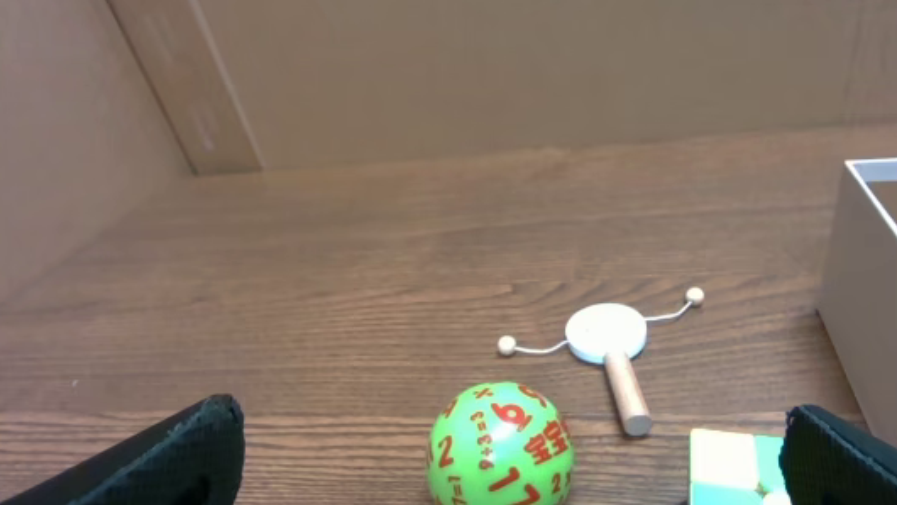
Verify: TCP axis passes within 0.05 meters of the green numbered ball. no
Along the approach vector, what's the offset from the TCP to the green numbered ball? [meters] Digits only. 0.085
